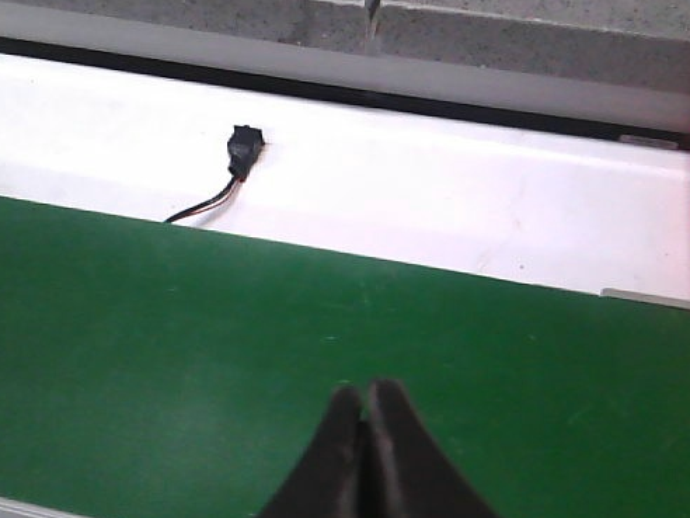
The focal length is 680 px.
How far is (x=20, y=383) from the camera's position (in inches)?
12.40

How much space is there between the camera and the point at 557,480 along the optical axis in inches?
10.85

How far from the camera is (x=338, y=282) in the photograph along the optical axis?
334 mm

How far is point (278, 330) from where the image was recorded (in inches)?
12.68

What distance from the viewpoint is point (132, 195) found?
46.2 cm

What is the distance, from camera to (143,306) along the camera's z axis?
33.4 cm

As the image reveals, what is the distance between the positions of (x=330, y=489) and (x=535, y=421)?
227 millimetres

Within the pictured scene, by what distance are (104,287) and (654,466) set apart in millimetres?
261

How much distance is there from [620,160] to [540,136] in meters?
0.055

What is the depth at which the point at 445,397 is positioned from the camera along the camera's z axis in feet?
0.979

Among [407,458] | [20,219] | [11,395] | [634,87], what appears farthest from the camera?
[634,87]

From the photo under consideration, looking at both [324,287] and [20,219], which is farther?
[20,219]

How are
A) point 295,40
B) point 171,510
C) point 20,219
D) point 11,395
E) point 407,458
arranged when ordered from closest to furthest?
point 407,458 < point 171,510 < point 11,395 < point 20,219 < point 295,40

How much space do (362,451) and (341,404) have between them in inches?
0.58

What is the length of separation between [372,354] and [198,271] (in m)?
0.098

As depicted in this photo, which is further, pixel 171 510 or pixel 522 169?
pixel 522 169

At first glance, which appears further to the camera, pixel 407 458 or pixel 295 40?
pixel 295 40

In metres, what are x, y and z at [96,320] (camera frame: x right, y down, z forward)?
(-0.118, 0.029, 0.332)

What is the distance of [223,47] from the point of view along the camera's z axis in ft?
1.635

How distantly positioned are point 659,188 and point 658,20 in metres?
0.106

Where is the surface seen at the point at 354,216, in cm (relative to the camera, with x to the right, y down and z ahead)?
(0.6, -2.7, 44.1)

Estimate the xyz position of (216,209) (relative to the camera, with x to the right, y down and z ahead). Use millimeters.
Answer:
(-83, -32, 451)

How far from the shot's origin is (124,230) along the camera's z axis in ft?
1.180
